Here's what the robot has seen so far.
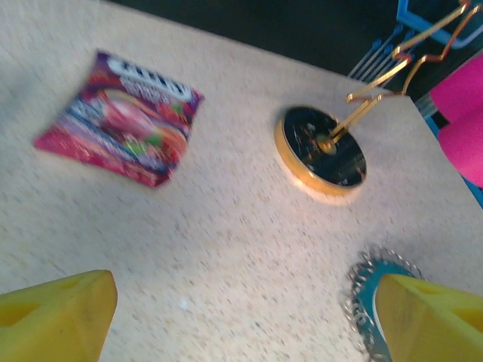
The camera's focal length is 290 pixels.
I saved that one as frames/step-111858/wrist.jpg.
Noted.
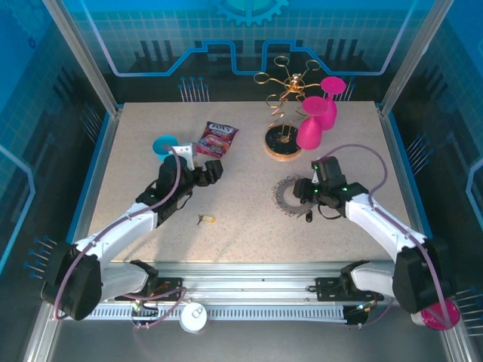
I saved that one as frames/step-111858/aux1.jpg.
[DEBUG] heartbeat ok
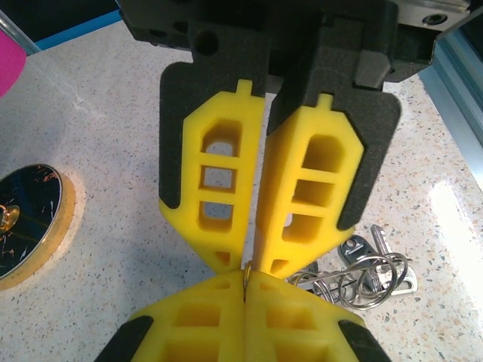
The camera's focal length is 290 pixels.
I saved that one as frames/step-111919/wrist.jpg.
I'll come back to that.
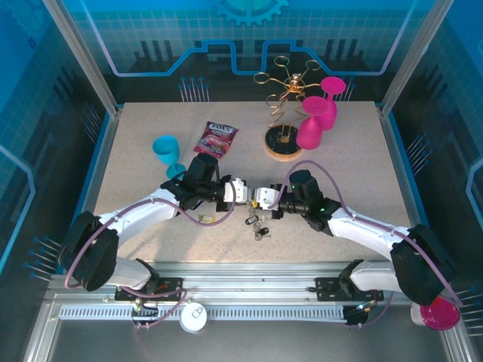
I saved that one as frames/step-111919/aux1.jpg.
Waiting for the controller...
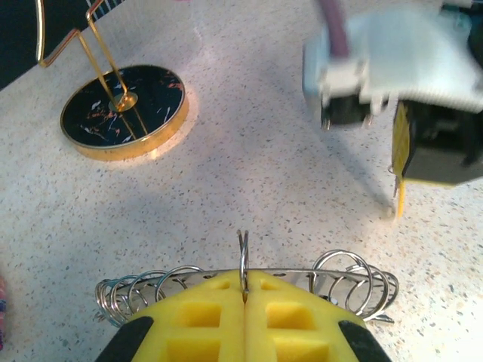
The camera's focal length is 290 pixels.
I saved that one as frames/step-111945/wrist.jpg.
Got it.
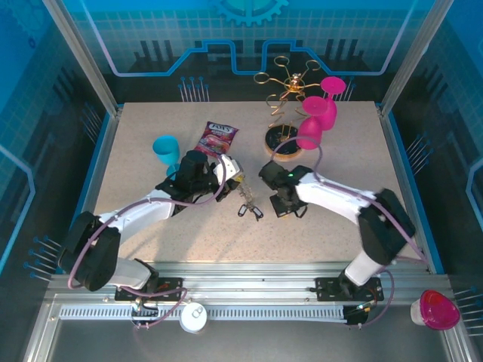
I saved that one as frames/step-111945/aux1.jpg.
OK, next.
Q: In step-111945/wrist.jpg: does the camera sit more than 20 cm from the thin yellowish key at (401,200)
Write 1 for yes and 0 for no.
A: 1
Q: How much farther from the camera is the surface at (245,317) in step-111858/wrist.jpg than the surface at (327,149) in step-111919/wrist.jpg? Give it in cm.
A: 18.5 cm
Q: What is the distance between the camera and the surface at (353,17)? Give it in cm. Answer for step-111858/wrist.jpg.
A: 52.4 cm
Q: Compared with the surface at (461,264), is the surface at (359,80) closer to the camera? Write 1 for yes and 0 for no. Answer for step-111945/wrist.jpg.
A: 1
